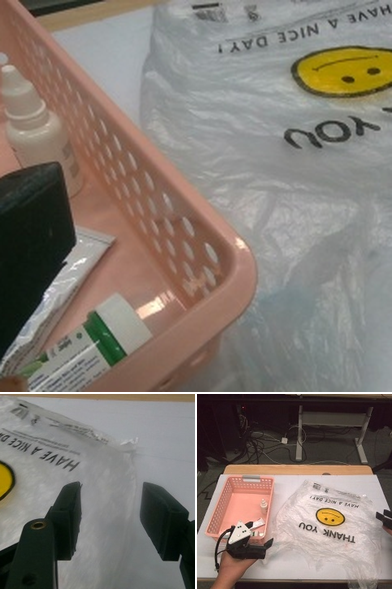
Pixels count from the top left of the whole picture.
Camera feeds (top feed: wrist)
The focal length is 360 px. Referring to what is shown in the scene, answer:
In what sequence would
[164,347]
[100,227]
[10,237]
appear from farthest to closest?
1. [100,227]
2. [164,347]
3. [10,237]

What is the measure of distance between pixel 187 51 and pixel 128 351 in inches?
12.08

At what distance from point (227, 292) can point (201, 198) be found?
1.48 inches

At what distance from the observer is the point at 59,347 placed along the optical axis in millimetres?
141

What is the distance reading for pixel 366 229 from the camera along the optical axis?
8.37 inches

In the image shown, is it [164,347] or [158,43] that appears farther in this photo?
[158,43]

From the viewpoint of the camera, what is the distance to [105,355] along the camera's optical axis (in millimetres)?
136

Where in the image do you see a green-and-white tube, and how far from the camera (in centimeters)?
(89, 344), 13.8 centimeters

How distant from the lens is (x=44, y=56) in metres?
0.224

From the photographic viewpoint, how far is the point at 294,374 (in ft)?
0.530

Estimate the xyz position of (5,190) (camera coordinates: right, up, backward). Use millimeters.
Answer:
(-37, 1, -73)

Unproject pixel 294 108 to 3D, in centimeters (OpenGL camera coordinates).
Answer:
(8.4, 7.4, -29.4)

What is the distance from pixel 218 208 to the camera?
22.9 centimetres

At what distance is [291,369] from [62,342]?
4.01 inches

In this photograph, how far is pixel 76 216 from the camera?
0.227 metres

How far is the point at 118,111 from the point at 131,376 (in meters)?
0.111

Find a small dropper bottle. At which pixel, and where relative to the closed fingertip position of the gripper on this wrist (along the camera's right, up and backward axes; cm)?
[36, 129], offset (-10.1, 3.1, -9.4)

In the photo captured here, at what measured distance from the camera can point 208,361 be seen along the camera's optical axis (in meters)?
0.165

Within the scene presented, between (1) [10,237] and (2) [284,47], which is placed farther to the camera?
(2) [284,47]
